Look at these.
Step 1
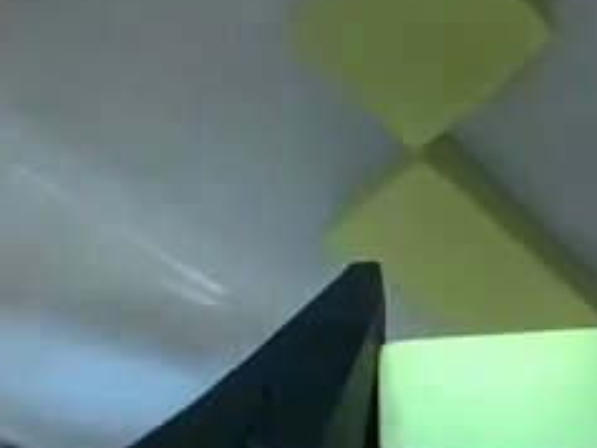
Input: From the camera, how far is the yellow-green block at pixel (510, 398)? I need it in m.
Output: That's 0.084 m.
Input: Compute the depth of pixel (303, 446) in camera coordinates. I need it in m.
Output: 0.065 m, roughly.
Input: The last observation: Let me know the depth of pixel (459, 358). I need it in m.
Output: Approximately 0.087 m.
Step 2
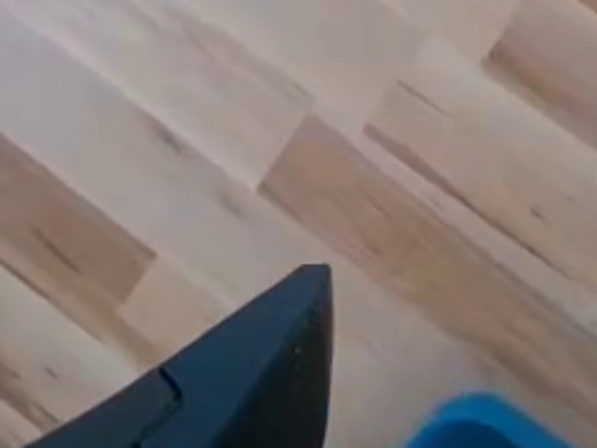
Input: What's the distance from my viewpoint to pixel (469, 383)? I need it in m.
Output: The depth is 0.317 m.
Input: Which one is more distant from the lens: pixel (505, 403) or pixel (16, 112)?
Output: Pixel (16, 112) is farther.
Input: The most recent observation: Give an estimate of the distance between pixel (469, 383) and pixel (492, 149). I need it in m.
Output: Estimated: 0.091 m.
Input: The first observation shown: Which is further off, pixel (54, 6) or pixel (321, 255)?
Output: Looks like pixel (321, 255).
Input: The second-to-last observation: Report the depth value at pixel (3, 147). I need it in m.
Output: It's 0.188 m away.
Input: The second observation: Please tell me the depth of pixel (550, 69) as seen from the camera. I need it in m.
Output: That's 0.304 m.
